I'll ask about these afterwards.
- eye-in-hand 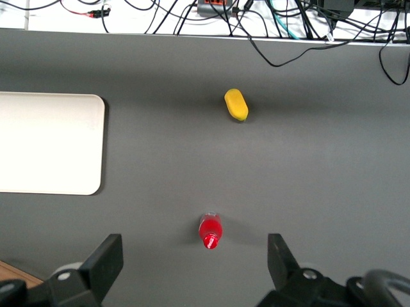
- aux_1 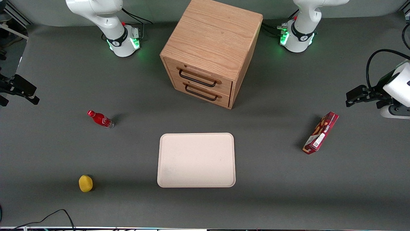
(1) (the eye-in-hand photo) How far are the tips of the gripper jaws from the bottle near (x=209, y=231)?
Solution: 34.3 centimetres.
